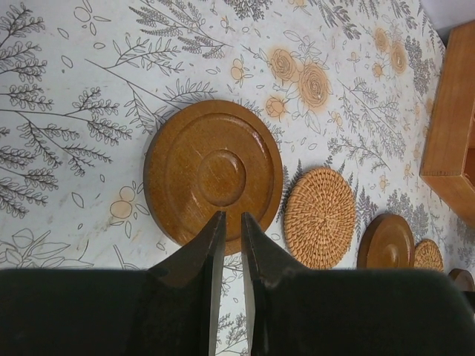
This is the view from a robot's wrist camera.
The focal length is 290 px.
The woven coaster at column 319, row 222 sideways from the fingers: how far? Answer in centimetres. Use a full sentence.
The horizontal offset in the image from the tool tip to the woven coaster at column 319, row 222 is 7.8 centimeters to the right.
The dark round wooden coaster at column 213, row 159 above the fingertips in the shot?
Yes.
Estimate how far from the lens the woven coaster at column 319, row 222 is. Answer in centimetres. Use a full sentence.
The depth of the woven coaster at column 319, row 222 is 26.6 centimeters.
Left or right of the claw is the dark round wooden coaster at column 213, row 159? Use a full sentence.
The dark round wooden coaster at column 213, row 159 is positioned to the gripper's left.
